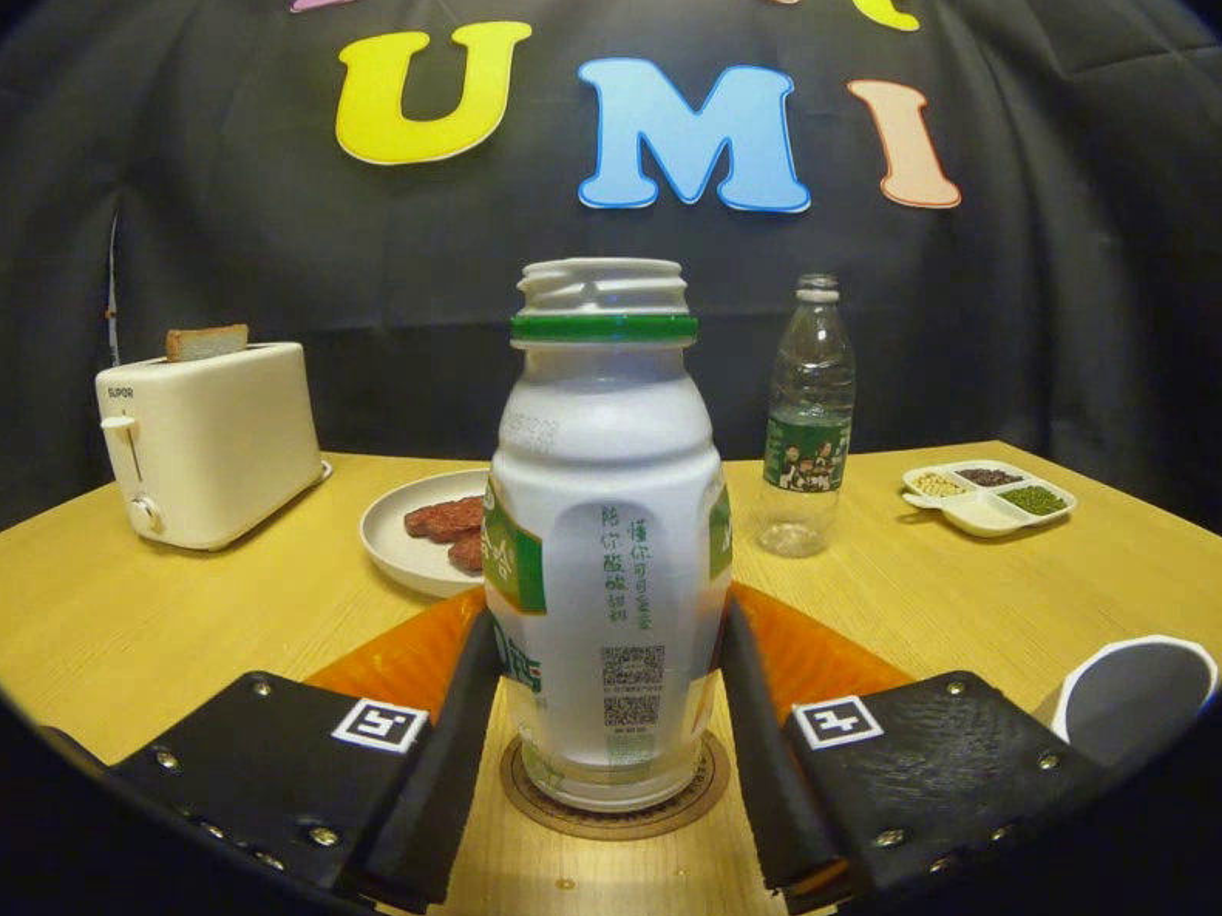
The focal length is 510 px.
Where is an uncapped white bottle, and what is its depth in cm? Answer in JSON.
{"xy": [606, 539], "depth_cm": 9.0}
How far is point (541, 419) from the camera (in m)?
0.096
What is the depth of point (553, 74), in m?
0.599
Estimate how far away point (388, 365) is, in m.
0.621
